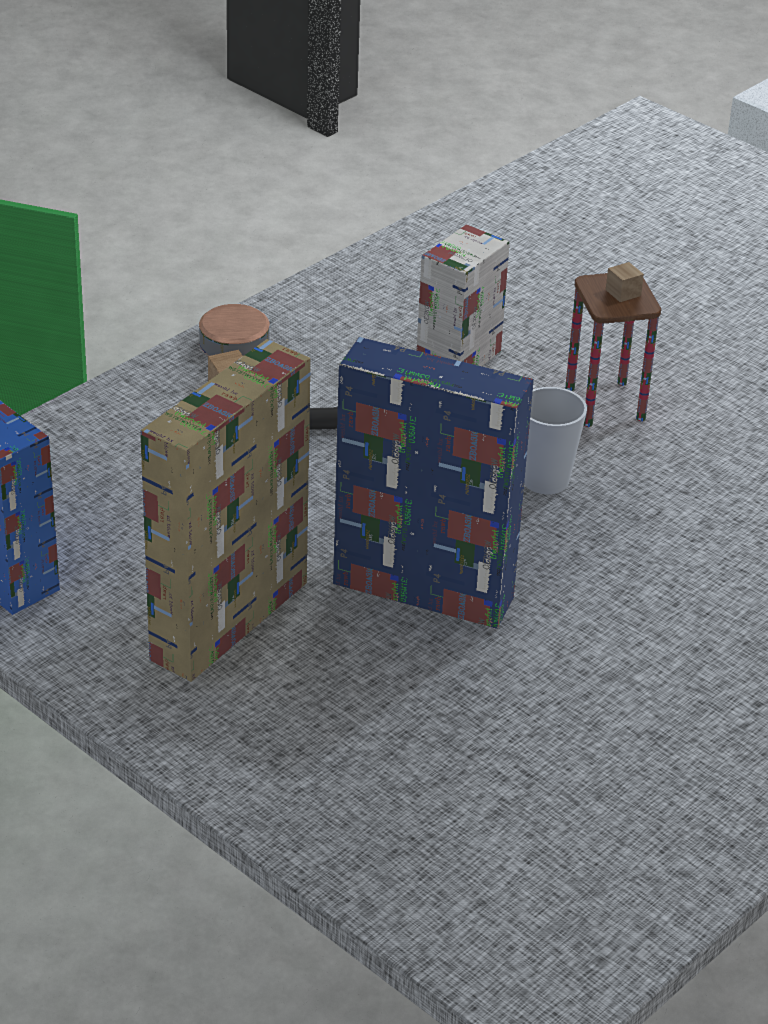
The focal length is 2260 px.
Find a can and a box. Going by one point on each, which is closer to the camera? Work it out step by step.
Can: pixel (232, 329), depth ≈ 271.8 cm
Box: pixel (226, 507), depth ≈ 219.9 cm
Depths: 219.9 < 271.8
Closer: box
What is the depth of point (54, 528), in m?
2.33
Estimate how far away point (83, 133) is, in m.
4.77
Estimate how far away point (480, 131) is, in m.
4.84
